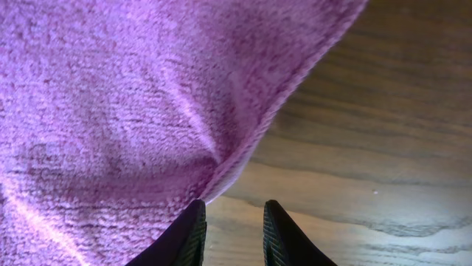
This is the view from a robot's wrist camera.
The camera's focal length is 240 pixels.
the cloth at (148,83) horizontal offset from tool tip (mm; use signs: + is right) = -39
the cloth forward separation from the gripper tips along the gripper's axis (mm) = 37
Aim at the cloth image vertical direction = up
